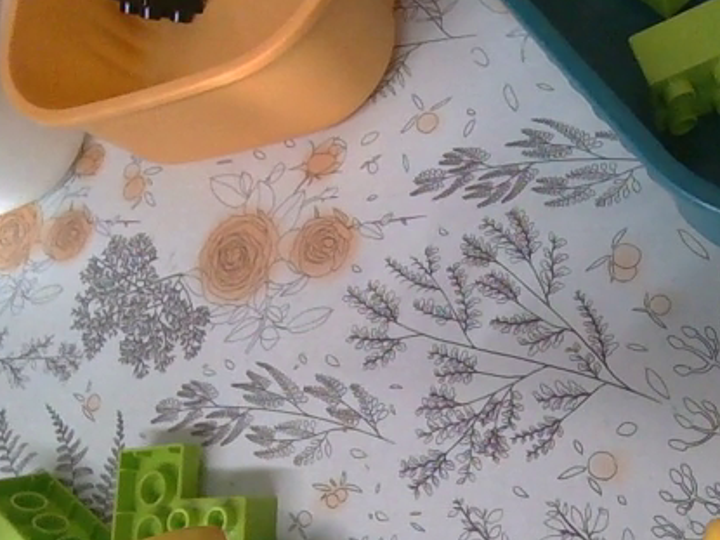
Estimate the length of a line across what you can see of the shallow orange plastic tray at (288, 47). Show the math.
Real span: about 16.2 cm
Opposite edges: (6, 23), (392, 23)
Span in the image = 392 - 6 = 386 px
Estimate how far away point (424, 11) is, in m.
0.289
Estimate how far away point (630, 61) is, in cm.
24.4
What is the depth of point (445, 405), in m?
0.237
